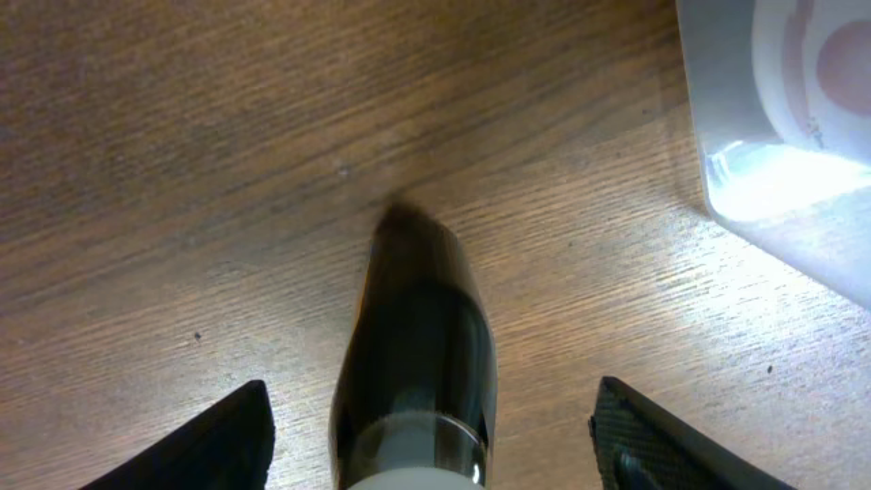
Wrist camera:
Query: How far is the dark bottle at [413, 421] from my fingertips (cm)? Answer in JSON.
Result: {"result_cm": 2.4}
